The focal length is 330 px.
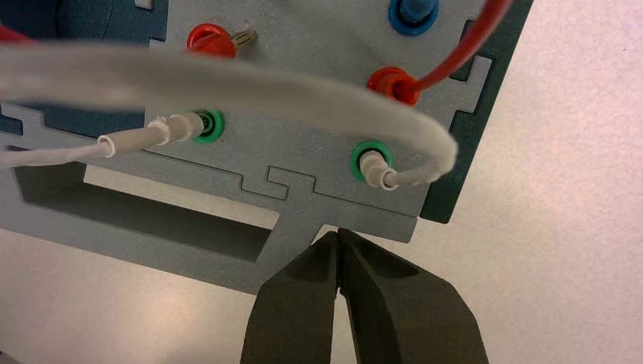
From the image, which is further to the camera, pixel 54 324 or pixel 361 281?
pixel 54 324

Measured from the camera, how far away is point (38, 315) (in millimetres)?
265

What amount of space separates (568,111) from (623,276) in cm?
11.1

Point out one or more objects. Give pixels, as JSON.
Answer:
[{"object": "white jumper wire", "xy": [249, 86]}, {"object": "red wire", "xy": [471, 49]}]

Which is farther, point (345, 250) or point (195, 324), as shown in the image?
point (195, 324)

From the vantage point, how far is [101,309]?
0.836 ft

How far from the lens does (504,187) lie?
193mm

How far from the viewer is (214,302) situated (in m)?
0.24

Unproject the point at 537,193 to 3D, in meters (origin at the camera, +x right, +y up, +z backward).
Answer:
(0.127, -0.007, -0.192)

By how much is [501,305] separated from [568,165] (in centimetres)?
9.8

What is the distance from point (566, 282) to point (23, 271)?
39.1cm

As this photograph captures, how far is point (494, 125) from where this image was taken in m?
0.18

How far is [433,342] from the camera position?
0.07 meters

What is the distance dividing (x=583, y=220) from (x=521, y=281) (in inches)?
2.03

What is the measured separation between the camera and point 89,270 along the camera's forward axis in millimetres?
245

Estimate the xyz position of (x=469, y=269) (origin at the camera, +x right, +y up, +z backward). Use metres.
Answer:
(0.095, -0.056, -0.210)

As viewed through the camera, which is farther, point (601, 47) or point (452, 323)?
point (601, 47)

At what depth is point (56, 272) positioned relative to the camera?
24.9 cm
